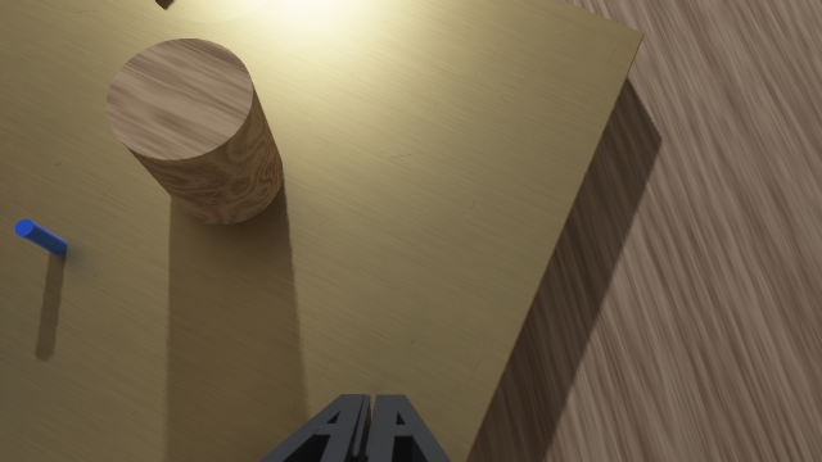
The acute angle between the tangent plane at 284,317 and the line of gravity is 90°.
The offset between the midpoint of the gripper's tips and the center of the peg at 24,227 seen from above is 9 centimetres.
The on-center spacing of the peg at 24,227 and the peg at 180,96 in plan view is 5 centimetres.
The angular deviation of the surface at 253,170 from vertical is 0°.
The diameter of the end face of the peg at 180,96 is 3 centimetres.
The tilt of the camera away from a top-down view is 20°.
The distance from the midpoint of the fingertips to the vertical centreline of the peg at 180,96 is 8 centimetres.
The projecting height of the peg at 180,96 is 4 centimetres.
